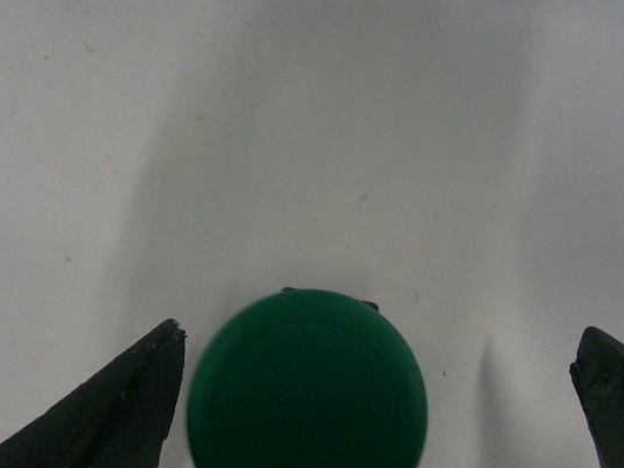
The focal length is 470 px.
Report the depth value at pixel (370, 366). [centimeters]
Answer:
Around 7.7 centimeters.
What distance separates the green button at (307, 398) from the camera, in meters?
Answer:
Roughly 0.076 meters from the viewpoint.
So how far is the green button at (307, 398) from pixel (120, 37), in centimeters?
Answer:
Just about 15.0 centimeters.
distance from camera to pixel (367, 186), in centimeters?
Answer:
15.8 centimeters.
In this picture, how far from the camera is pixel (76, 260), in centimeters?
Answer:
About 15.5 centimeters.
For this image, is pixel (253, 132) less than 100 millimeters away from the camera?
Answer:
No.
